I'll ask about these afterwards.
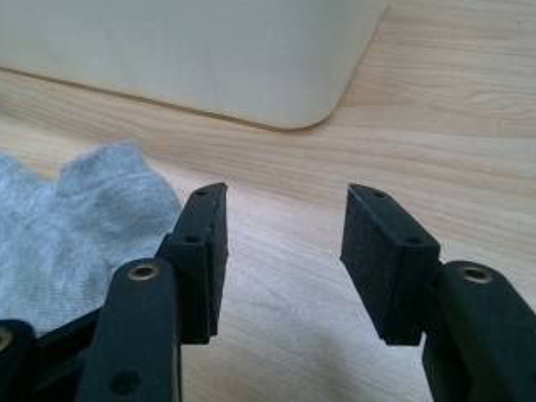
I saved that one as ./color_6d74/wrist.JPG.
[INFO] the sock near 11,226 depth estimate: 15 cm
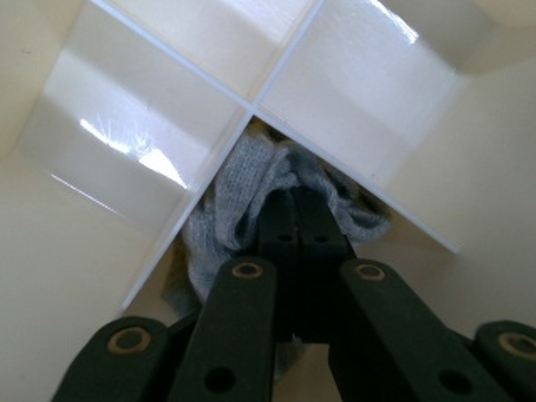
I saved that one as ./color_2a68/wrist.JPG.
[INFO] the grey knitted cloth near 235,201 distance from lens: 9 cm
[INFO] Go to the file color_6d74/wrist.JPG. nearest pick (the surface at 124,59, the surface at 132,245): the surface at 132,245
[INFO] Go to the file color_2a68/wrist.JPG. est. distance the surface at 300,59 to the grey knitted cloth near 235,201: 5 cm
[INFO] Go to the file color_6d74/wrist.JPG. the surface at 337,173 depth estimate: 17 cm
